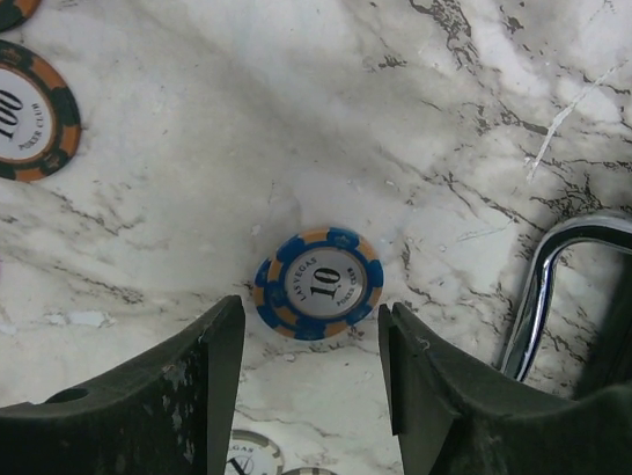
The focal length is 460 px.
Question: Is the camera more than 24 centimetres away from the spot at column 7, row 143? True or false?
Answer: False

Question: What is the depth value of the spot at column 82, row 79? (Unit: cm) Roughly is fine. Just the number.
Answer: 13

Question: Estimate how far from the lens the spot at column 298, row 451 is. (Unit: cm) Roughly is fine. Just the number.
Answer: 20

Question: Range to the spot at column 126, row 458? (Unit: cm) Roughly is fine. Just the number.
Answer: 7

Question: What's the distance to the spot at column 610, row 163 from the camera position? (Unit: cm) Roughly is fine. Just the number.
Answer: 15

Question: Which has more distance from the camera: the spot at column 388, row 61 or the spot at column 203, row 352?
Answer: spot at column 388, row 61

